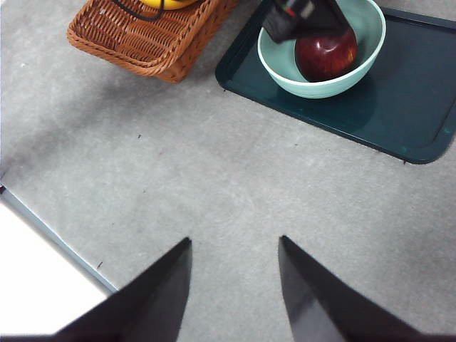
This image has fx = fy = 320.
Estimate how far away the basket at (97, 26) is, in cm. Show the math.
True size ~ 17.9 cm
Edge pixels: (69, 41), (207, 41)
Size in pixels = 207 - 69 = 138 px
Depth = focal length * true size / size in pixels = 320 * 17.9 / 138 = 41.5 cm
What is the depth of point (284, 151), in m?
0.341
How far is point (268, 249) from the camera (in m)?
0.306
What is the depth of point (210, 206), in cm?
34.0
